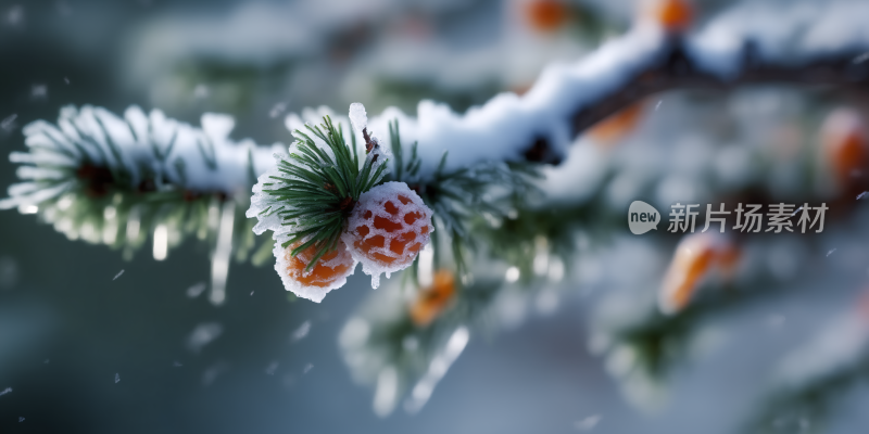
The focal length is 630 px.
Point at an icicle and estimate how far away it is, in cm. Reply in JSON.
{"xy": [222, 255], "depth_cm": 18.1}
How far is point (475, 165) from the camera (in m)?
0.162
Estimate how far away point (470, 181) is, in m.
0.163
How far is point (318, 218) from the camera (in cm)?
13.0
